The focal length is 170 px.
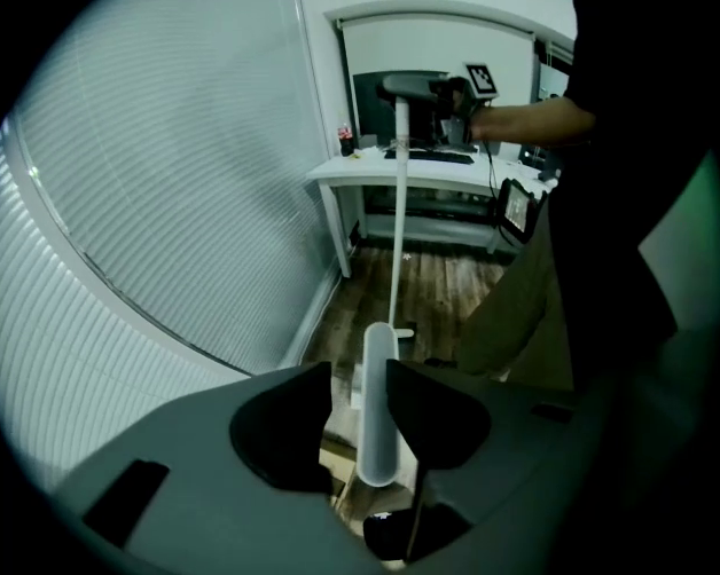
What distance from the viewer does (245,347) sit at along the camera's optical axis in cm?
59.4

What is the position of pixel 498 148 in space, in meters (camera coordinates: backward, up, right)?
(-0.698, 0.837, 0.840)

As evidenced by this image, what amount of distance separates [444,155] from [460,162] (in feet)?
0.333

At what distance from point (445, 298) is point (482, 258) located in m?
0.580

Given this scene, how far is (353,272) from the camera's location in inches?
50.68

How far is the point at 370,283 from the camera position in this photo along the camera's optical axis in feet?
3.946

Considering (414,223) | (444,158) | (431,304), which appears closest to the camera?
(444,158)

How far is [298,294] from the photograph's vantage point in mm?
897

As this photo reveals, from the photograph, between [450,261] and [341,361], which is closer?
[341,361]

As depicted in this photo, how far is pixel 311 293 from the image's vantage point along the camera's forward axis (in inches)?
40.04

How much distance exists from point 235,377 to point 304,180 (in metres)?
0.920

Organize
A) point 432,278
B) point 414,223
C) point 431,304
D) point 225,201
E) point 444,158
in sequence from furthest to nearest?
point 414,223 > point 432,278 > point 431,304 > point 444,158 > point 225,201

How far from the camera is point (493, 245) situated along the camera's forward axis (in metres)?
1.248

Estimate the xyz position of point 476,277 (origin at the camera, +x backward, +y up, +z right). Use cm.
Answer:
(-113.7, 6.8, 85.9)

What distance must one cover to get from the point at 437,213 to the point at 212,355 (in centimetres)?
191.3

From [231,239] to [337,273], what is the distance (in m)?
0.833

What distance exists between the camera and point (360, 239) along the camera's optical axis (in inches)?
60.16

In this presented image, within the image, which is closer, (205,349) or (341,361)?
(205,349)

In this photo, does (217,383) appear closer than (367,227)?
Yes

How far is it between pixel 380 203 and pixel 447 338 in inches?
58.25

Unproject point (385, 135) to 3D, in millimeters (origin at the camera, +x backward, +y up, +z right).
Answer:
(-814, 898, 155)

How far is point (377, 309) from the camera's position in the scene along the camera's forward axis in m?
1.063

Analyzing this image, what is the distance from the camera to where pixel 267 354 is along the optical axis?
719 millimetres
